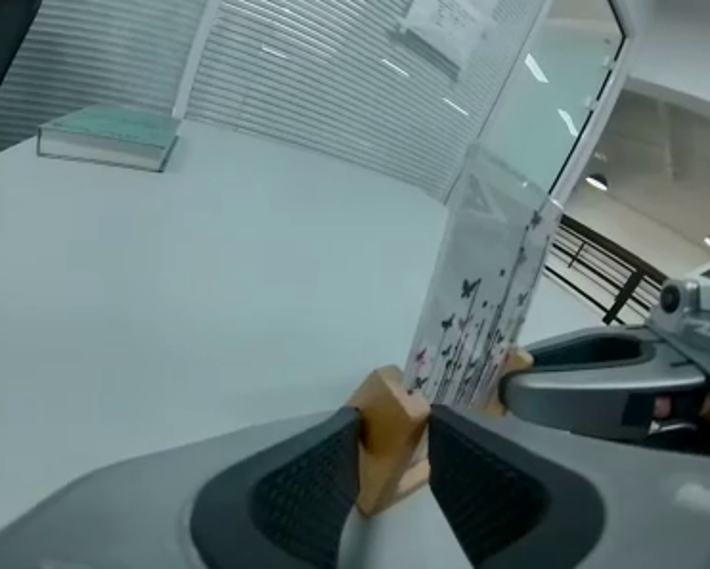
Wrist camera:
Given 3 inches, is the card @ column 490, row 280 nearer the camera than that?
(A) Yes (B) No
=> B
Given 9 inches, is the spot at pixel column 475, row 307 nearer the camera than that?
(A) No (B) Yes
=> B
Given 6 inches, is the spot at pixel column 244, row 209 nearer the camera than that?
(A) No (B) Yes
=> A
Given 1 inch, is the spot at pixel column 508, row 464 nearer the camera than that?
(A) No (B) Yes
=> A
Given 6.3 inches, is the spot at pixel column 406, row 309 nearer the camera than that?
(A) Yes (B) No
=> B
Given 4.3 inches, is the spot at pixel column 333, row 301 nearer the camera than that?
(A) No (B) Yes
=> A
